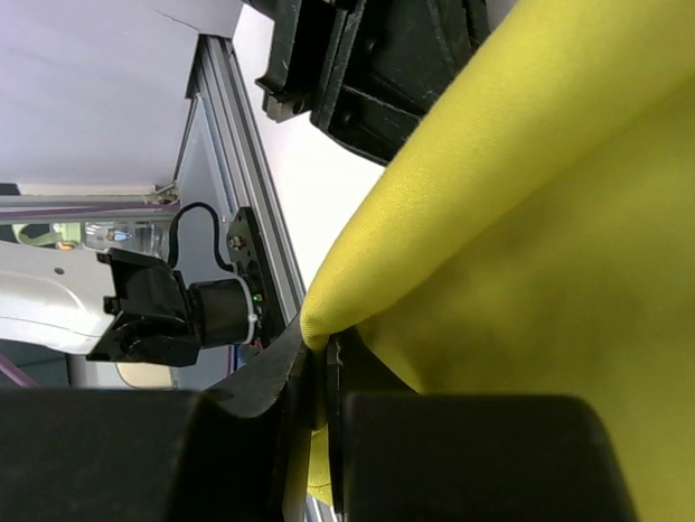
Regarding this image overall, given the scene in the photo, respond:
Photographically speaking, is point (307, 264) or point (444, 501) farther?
point (307, 264)

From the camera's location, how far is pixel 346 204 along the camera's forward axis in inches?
11.52

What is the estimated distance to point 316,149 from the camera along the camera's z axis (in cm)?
32.0

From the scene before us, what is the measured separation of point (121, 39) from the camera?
0.48 metres

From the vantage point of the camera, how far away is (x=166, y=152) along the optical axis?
25.53 inches

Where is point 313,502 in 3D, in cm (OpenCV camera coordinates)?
(-0.5, 3.8, 6.9)

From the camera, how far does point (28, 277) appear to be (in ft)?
0.92

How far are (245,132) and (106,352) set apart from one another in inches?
10.15

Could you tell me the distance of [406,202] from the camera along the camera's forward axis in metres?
0.10

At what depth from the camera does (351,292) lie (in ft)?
0.36

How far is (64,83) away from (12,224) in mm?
255

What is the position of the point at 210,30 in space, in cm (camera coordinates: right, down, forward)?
(-15.9, -26.7, 50.7)

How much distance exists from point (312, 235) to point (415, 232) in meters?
0.24

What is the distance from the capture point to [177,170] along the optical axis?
688 mm

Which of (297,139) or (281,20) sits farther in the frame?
(297,139)

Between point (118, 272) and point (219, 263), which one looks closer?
point (118, 272)

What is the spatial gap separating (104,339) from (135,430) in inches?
13.38
